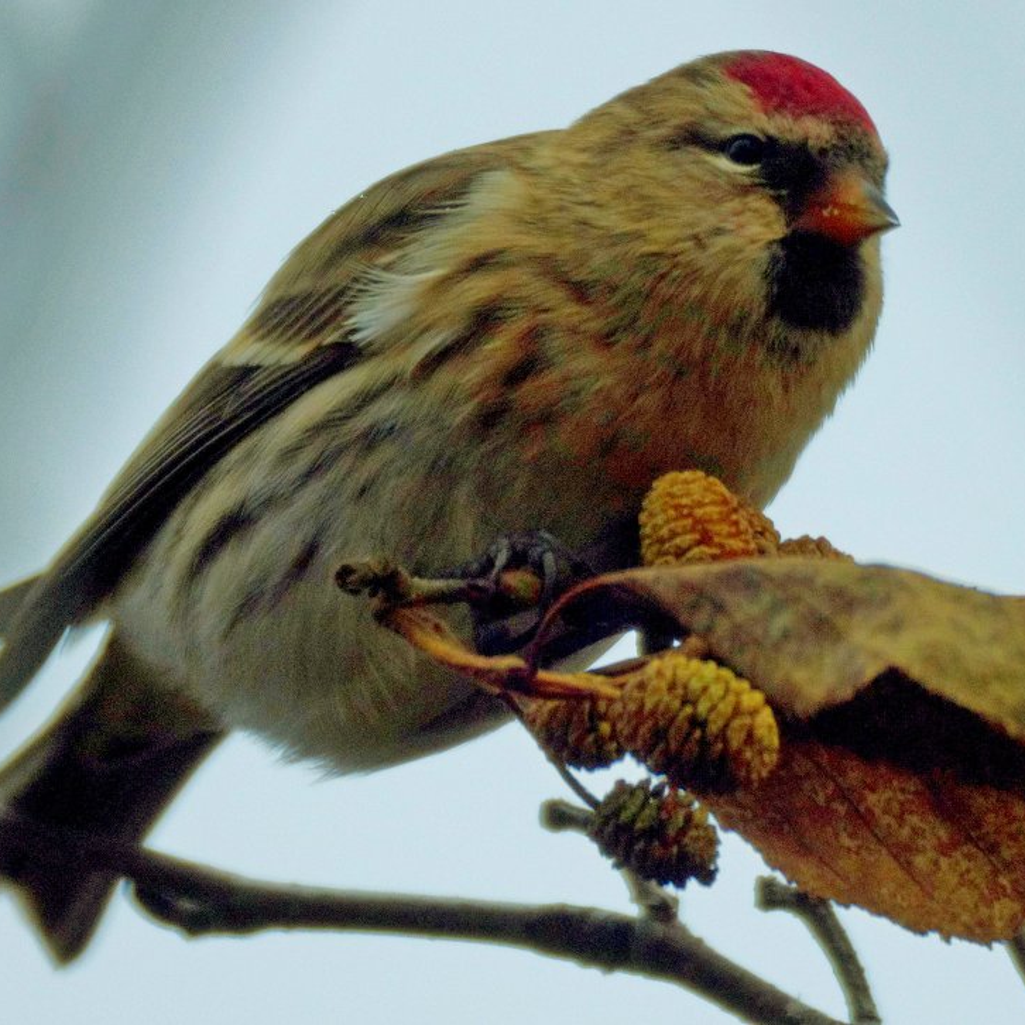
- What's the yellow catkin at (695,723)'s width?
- 0.011 meters.
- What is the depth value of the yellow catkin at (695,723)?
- 0.244 meters.
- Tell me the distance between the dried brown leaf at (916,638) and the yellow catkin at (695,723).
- 0.023 meters.
